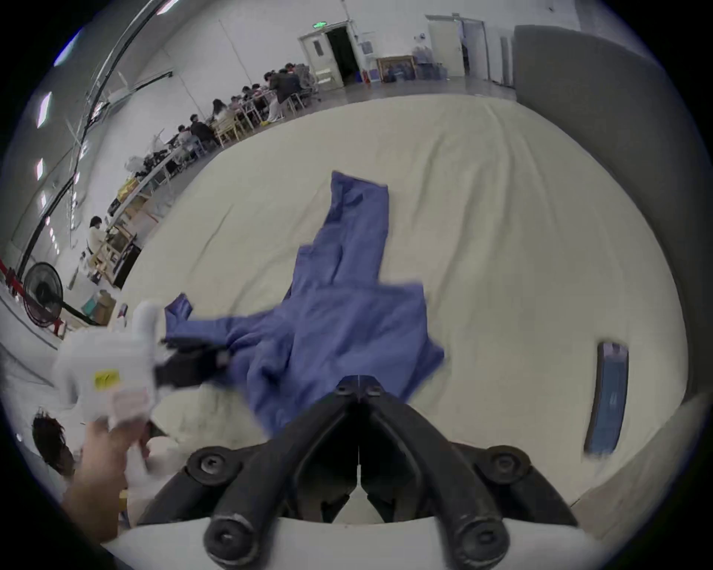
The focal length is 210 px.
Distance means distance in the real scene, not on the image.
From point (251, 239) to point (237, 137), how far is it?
5209mm

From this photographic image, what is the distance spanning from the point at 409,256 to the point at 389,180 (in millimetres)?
194

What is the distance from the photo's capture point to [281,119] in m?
3.323

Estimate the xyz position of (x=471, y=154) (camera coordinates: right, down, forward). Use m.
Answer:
(0.263, -0.299, 0.379)

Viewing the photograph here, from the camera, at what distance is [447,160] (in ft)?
1.249

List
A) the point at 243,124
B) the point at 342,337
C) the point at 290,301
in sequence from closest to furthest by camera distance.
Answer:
1. the point at 342,337
2. the point at 290,301
3. the point at 243,124

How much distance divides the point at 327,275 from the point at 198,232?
0.504 metres

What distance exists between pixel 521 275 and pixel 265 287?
0.376 m

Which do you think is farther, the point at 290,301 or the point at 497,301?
the point at 290,301

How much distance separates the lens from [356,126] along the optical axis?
608 millimetres

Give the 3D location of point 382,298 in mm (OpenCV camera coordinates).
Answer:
(31, 16, 246)

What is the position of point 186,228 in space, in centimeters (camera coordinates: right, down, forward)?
(-58.9, -19.7, 56.2)

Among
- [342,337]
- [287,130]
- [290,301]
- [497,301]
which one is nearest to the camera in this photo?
[342,337]

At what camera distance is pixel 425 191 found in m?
0.343

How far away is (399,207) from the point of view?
1.102 feet

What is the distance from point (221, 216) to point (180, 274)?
20.1 centimetres

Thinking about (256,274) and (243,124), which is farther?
(243,124)

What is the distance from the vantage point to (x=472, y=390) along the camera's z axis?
0.181 metres

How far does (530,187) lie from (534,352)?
0.326 m

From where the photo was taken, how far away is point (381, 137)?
50.6cm

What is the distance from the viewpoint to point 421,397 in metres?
0.192

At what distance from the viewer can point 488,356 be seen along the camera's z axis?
193mm

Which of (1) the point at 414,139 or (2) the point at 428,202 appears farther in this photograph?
(1) the point at 414,139
